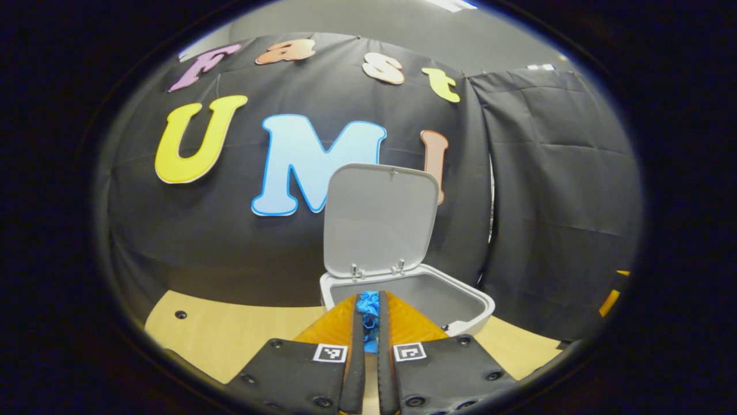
Distance from the spot at pixel (452, 300) to the spot at pixel (506, 118)?
A) 30 cm B) 121 cm C) 60 cm D) 245 cm
B) 121 cm
For the spot at pixel (281, 168) and the spot at pixel (506, 118), which is farther from the camera?
A) the spot at pixel (281, 168) B) the spot at pixel (506, 118)
B) the spot at pixel (506, 118)
Which is nearer to us in this shot, the spot at pixel (331, 122) or the spot at pixel (213, 186)?
A) the spot at pixel (331, 122) B) the spot at pixel (213, 186)
B) the spot at pixel (213, 186)
